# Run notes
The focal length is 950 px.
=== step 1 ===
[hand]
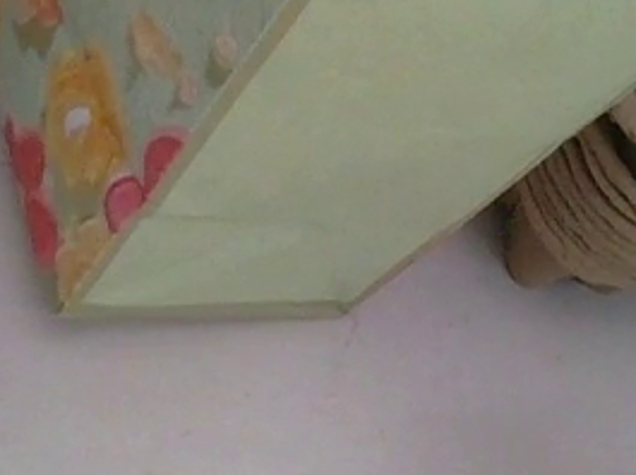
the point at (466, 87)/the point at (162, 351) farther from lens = the point at (162, 351)
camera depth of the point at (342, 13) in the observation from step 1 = 0.199 m
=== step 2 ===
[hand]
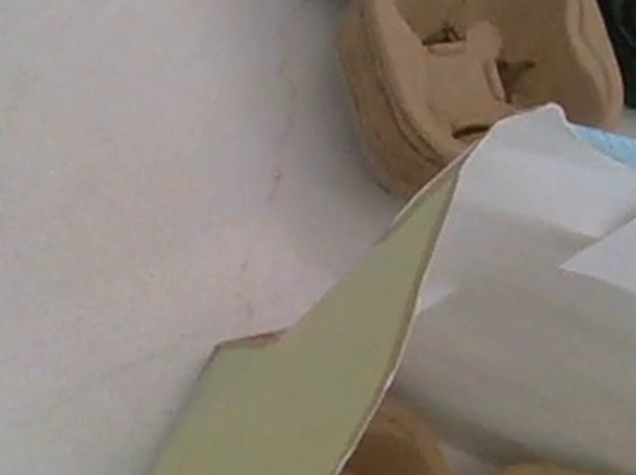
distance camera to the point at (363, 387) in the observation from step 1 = 0.323 m
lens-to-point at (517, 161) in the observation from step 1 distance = 0.270 m
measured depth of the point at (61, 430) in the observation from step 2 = 0.364 m
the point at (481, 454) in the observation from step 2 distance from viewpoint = 0.389 m
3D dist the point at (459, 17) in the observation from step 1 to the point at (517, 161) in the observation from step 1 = 0.071 m
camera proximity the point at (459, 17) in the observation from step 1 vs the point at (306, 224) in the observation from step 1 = the point at (459, 17) in the observation from step 1
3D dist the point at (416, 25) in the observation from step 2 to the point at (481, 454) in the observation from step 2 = 0.187 m
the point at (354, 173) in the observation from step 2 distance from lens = 0.438 m
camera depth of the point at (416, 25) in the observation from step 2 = 0.416 m
